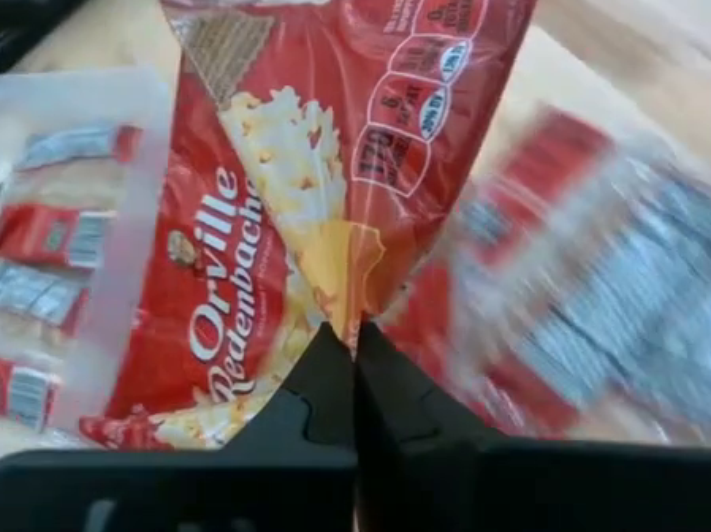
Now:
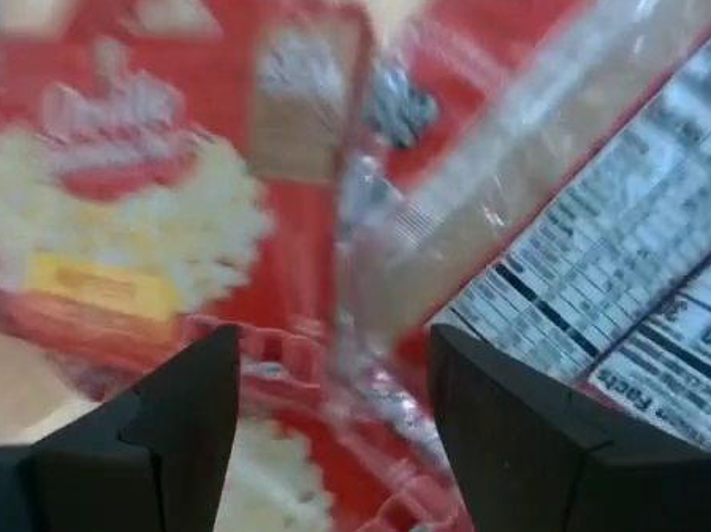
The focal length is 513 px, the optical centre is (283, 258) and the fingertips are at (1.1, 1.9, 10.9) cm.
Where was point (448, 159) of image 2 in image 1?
[520, 253]
